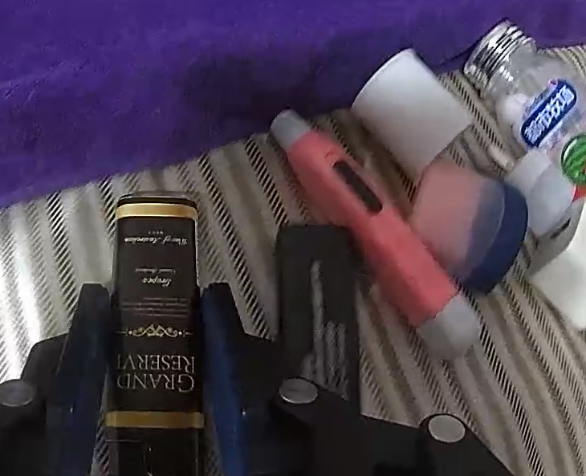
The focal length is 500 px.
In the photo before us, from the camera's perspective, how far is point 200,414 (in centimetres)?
10.8

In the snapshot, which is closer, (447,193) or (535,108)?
(447,193)

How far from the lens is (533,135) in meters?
0.165

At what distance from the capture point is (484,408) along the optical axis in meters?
0.132

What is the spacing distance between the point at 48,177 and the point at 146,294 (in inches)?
1.83

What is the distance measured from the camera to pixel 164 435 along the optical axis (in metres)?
0.104

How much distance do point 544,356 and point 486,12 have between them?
0.395 feet

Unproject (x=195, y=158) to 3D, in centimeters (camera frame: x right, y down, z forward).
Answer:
(-3.0, -2.4, 14.7)

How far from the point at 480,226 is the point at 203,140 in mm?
87

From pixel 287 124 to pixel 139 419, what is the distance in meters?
0.095

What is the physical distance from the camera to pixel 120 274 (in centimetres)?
11.6

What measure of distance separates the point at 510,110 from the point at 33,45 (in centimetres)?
18.0

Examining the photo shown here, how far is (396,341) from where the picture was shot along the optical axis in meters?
0.137

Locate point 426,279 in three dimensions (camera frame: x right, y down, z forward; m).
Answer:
(0.036, 0.012, 0.130)

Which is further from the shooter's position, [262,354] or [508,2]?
[508,2]

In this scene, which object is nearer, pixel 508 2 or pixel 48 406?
pixel 48 406

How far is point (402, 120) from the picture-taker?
146mm

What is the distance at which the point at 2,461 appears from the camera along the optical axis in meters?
0.060

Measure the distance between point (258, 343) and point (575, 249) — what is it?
0.333 feet

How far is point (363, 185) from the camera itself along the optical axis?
0.139 metres

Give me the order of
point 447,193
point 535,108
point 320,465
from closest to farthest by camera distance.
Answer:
point 320,465 → point 447,193 → point 535,108

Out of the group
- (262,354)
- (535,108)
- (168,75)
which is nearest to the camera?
(262,354)

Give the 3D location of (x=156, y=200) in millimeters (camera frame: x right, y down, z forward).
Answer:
(-36, -10, 127)
